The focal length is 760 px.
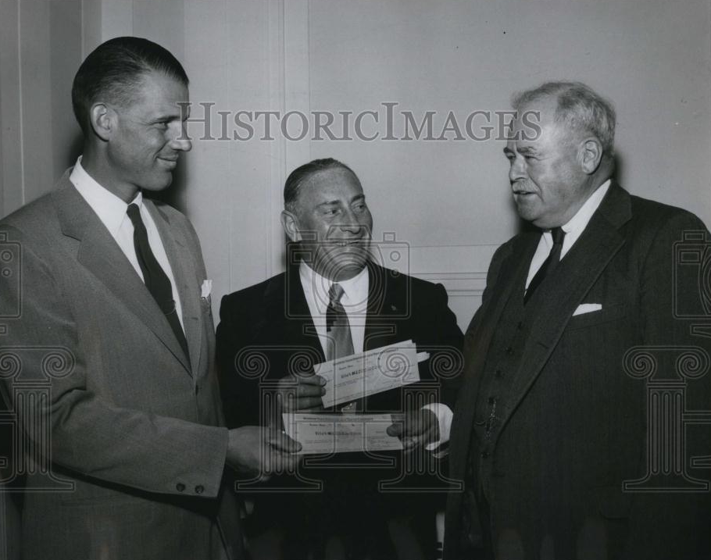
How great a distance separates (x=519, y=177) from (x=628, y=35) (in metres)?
0.61

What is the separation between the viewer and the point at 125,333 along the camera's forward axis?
93.7 inches

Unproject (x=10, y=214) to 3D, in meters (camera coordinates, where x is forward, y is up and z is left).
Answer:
(2.48, 0.22, 1.14)

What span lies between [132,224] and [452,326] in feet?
3.64

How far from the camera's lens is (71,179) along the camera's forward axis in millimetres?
2444

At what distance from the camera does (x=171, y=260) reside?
2.50m

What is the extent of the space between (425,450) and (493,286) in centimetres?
59

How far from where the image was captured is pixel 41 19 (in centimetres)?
252

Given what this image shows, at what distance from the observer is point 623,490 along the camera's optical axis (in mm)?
2456

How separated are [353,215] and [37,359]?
112 centimetres

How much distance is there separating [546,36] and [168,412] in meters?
1.77

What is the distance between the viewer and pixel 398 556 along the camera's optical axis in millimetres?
2526

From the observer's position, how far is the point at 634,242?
2.41 m

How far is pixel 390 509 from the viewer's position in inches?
99.2

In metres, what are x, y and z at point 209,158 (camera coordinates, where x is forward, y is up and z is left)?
(2.54, 0.41, 0.49)

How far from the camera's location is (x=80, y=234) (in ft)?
7.77

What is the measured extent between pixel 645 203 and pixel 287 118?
1219 millimetres

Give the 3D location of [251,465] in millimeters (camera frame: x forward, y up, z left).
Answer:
(2489, -612, 342)
